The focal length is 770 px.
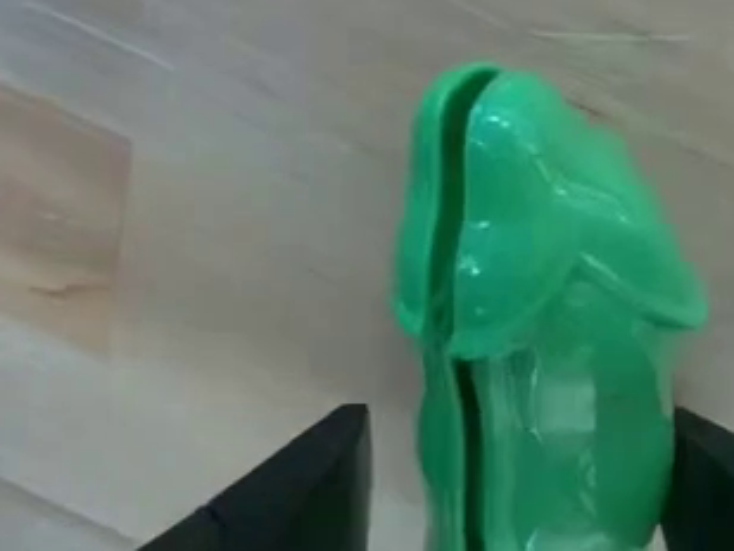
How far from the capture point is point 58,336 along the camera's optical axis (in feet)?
0.464

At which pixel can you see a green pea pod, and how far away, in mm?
(538, 452), 86 mm

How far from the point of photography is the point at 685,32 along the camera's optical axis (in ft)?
0.269

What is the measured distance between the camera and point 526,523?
8.7cm

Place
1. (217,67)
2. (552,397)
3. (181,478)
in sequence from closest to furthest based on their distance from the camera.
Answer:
(552,397) < (217,67) < (181,478)

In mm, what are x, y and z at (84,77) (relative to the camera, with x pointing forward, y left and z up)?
(114, 39, 27)

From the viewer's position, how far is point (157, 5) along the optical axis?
0.104 metres

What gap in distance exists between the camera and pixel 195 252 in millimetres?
122

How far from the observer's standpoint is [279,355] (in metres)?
0.125

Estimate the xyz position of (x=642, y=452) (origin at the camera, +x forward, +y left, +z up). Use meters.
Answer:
(0.086, -0.032, -0.021)

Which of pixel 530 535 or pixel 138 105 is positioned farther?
pixel 138 105

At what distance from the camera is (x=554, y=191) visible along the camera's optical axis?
0.267 ft

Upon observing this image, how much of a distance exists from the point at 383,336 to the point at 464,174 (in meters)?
0.038

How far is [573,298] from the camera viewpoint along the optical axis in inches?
3.28

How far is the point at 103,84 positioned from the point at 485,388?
6.9 centimetres

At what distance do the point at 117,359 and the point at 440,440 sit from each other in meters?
0.071

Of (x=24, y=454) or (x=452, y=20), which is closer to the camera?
(x=452, y=20)
